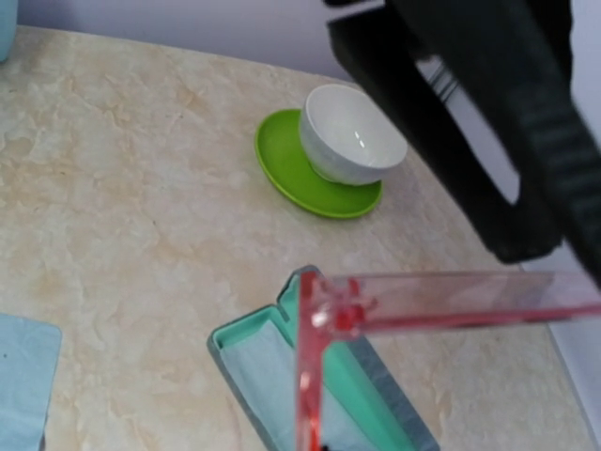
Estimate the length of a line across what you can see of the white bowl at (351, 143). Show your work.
Real span ~ 11.2 cm
Edges: (308, 95), (381, 178)
Span in pixels = sqrt((381 - 308)**2 + (178 - 95)**2) = 111 px
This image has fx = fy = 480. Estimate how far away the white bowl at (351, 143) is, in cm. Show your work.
Distance = focal length * real span / span in pixels = 480 * 11.2 / 111 = 48.4 cm
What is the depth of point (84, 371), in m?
0.31
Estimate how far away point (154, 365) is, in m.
0.33
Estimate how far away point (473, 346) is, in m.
0.47
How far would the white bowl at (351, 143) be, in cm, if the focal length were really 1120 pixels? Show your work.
Distance = focal length * real span / span in pixels = 1120 * 11.2 / 111 = 113.0 cm
